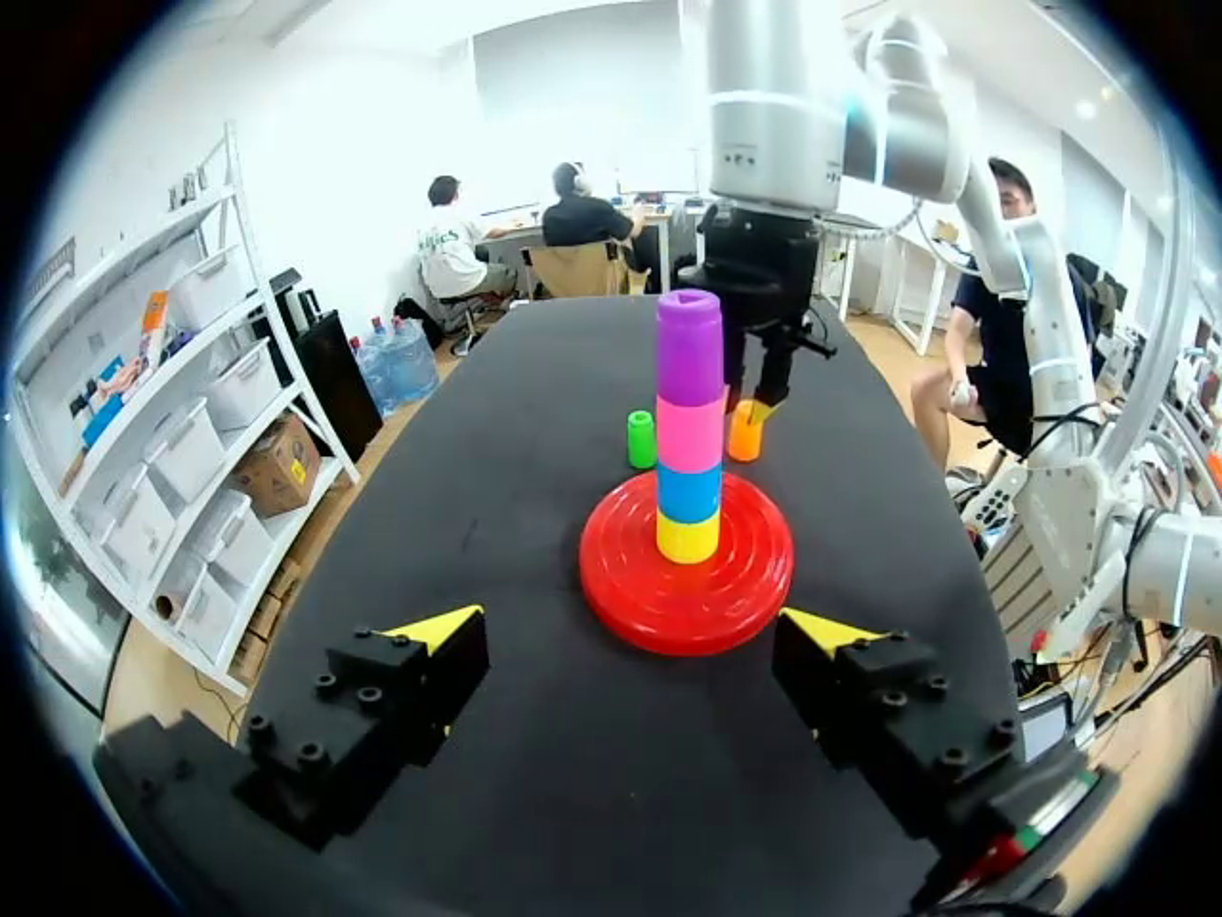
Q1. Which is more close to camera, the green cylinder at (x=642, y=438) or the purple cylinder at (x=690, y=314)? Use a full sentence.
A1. Of the purple cylinder at (x=690, y=314) and the green cylinder at (x=642, y=438), the one nearer the lens is the purple cylinder.

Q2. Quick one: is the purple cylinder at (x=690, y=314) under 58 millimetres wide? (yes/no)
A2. yes

